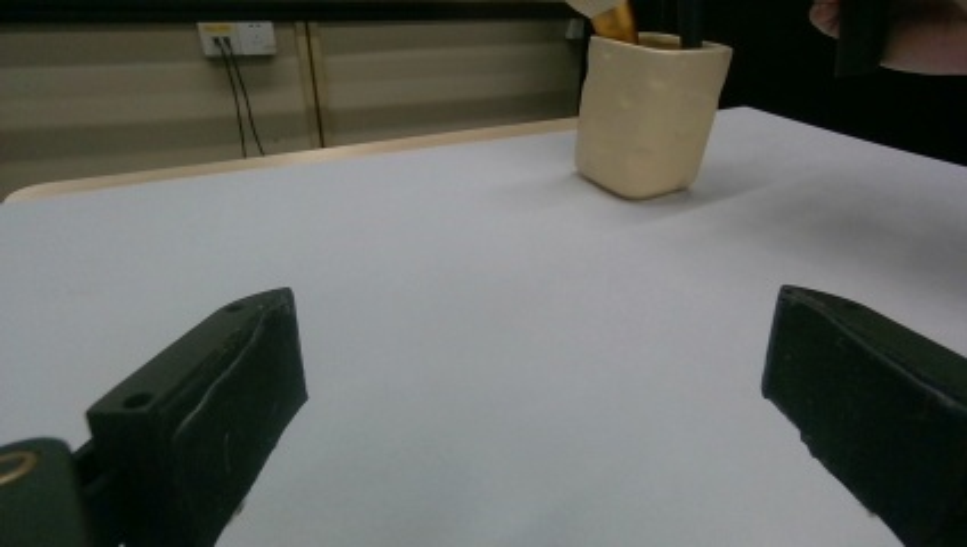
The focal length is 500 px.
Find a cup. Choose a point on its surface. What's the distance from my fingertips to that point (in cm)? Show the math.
Where the fingertips would meet: pixel (526, 306), depth ≈ 11.4 cm
Cup: pixel (648, 112), depth ≈ 34.0 cm
Forward = object depth - fingertip depth = 34.0 - 11.4 = 22.6 cm
Right of the fingertips ≈ 10.4 cm
Down from the fingertips ≈ -11.9 cm
Distance = √(forward² + right² + down²) = √(22.6² + 10.4² + (-11.9)²) = 27.6 cm
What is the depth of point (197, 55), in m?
1.220
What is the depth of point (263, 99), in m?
1.351
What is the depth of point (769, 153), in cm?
49.5
